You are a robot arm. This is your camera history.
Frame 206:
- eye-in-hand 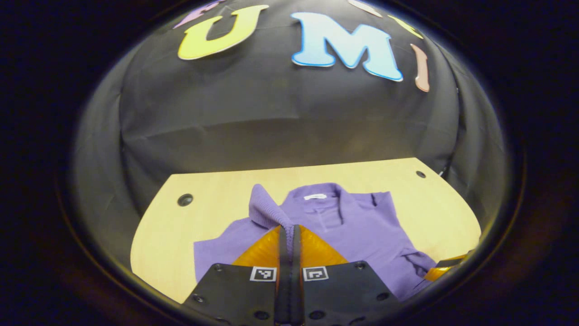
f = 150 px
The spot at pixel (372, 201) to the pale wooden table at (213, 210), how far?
roughly 15.8 inches
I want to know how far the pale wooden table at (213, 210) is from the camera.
roughly 11.9 inches
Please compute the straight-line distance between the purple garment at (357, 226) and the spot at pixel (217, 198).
roughly 13.7 inches
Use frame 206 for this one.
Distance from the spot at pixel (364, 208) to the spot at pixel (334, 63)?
roughly 18.9 inches
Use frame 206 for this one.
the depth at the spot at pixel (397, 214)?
roughly 11.1 inches
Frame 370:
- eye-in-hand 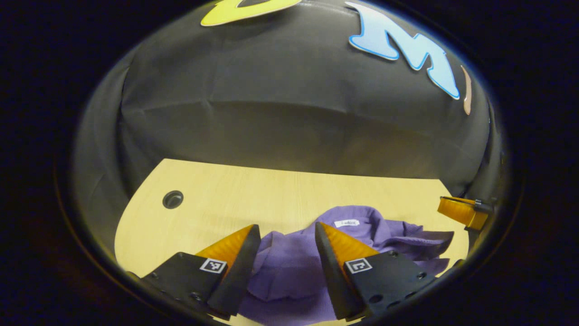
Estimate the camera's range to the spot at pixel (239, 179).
roughly 12.7 inches
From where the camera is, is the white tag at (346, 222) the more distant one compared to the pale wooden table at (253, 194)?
no
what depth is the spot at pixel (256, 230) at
roughly 5.5 inches
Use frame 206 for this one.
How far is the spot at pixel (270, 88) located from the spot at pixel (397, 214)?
roughly 20.8 inches
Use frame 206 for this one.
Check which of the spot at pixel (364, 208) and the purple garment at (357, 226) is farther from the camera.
the spot at pixel (364, 208)
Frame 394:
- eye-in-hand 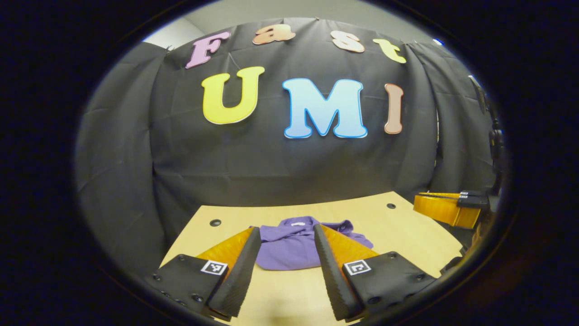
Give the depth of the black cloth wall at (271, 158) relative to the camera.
roughly 27.3 inches
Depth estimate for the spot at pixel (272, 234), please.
roughly 18.5 inches
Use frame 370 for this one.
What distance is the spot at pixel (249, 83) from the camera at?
roughly 9.4 inches
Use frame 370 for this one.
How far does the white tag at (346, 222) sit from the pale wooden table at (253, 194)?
roughly 7.7 inches
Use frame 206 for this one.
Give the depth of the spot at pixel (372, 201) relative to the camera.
roughly 12.7 inches
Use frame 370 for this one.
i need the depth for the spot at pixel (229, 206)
roughly 10.1 inches
